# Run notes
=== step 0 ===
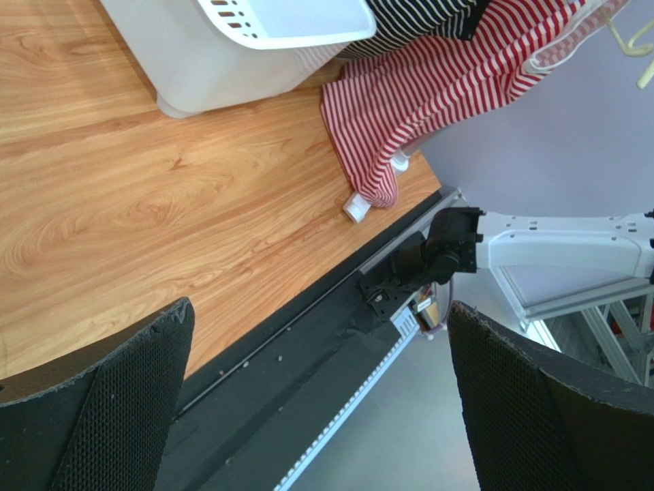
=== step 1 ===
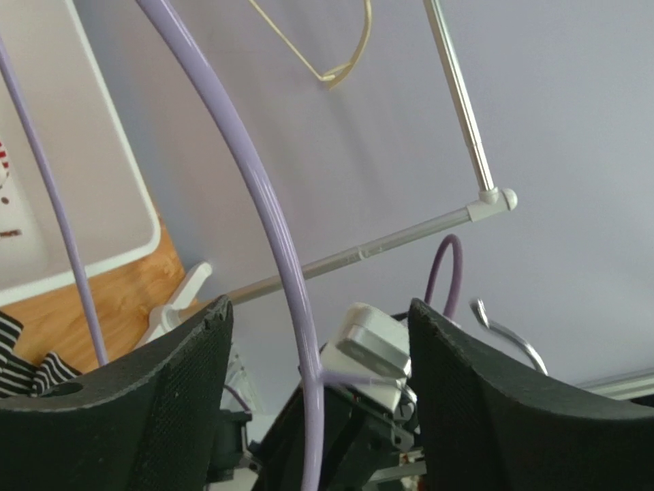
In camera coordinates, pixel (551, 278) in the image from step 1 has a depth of 77.8 centimeters.
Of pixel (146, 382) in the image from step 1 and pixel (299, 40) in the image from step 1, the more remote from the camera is pixel (299, 40) in the image from step 1.
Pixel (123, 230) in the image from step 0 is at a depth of 43.8 centimeters.
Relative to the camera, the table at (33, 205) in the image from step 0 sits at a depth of 39.2 centimeters.
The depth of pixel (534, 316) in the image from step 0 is 89.8 centimeters.
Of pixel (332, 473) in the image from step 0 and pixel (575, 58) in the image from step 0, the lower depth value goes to pixel (332, 473) in the image from step 0.
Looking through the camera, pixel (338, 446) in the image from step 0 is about 50.5 centimeters away.
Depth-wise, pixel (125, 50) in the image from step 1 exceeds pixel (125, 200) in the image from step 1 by 29.6 centimeters.
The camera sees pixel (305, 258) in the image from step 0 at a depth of 58.1 centimeters.
